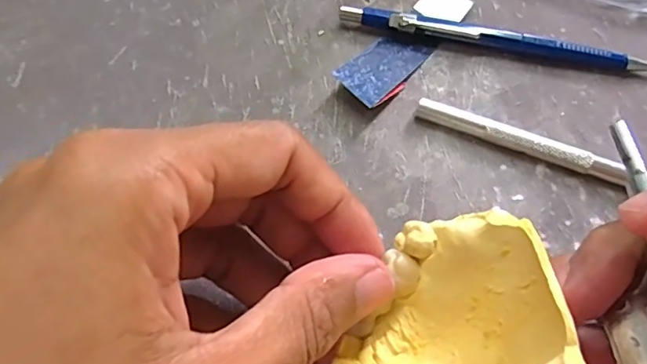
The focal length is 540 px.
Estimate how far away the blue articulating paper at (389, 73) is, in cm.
21.8
